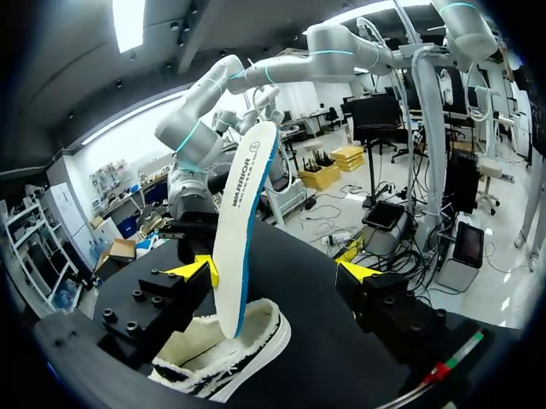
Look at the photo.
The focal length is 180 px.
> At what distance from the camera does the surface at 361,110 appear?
4.1 ft
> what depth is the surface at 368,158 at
8.9 ft
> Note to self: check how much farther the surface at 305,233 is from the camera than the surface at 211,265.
4.7 ft
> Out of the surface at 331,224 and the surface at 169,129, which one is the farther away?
the surface at 331,224
